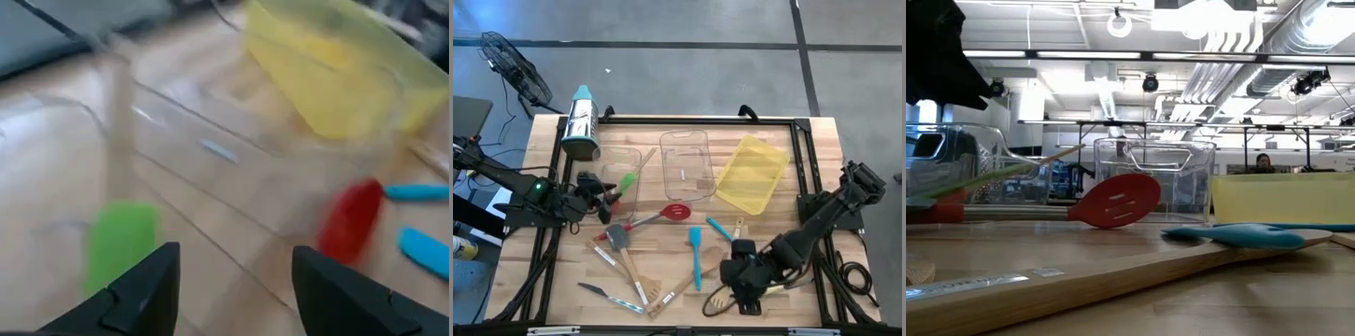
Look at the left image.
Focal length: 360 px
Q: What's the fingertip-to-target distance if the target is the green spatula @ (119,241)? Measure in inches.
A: The green spatula @ (119,241) is located 4.2 inches from the end effector's fingertips.
